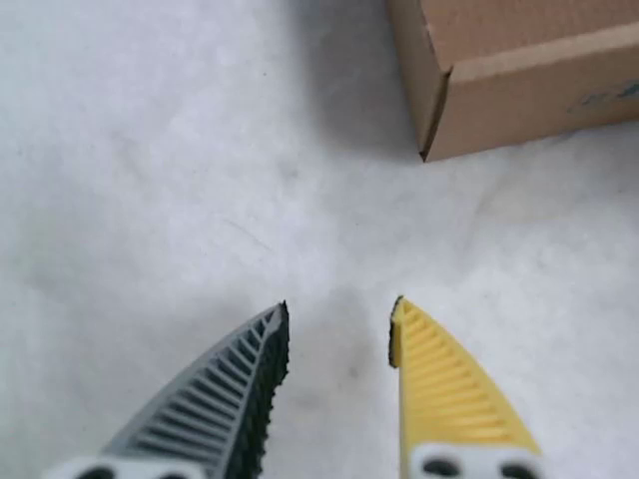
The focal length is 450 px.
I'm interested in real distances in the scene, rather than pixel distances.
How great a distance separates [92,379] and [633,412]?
21.3 cm

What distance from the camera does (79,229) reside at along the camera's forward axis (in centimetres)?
20.1

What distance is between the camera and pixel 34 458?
19.2cm

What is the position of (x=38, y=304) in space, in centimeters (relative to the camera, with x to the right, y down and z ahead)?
(-12.0, 3.1, 20.0)

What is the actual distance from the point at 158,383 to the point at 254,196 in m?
0.088

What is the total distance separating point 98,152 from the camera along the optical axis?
204mm

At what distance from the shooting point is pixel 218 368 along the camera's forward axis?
103 millimetres

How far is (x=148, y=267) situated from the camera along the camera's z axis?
19.6 cm

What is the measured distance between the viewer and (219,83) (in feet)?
0.658

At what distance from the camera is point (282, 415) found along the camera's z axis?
18.2cm

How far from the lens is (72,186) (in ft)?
0.668

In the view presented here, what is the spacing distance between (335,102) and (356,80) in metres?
0.013

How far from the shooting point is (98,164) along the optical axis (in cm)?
20.3

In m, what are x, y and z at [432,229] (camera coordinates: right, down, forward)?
(0.049, -0.002, 0.183)

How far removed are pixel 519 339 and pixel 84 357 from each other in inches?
7.01

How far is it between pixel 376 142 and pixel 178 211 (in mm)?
90

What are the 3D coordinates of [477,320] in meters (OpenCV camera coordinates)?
(0.064, 0.033, 0.176)

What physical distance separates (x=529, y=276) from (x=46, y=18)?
0.240 m
